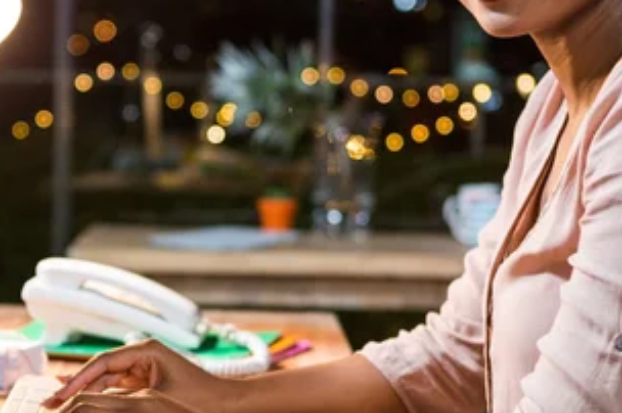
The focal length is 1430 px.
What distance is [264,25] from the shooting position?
218 inches

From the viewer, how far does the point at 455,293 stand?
1708mm

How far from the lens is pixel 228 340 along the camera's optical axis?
1953mm

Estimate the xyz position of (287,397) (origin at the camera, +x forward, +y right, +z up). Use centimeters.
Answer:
(156, -3, -21)

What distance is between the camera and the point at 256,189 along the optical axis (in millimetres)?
5531

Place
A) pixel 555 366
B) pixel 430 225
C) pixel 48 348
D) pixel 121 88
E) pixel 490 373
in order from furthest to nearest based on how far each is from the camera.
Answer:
pixel 121 88
pixel 430 225
pixel 48 348
pixel 490 373
pixel 555 366

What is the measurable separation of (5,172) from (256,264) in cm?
267

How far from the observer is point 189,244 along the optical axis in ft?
11.2

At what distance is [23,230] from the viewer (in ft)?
19.0

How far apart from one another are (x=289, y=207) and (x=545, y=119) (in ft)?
7.30

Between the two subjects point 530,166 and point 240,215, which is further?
point 240,215

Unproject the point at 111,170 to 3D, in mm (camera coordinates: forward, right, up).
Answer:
(5515, -771, 138)

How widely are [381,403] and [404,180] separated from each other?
156 inches

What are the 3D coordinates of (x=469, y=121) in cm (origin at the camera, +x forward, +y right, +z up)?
(556, 61, 33)

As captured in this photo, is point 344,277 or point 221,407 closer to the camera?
point 221,407

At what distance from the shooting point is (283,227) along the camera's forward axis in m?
3.82

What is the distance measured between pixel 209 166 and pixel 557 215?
11.2 ft

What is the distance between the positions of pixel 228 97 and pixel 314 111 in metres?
0.37

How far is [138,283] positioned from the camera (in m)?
1.89

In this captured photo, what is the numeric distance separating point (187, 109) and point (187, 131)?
9 cm

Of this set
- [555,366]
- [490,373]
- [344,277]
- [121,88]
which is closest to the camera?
[555,366]

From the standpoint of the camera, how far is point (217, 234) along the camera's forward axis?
11.8 ft

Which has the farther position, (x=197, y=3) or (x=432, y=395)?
(x=197, y=3)
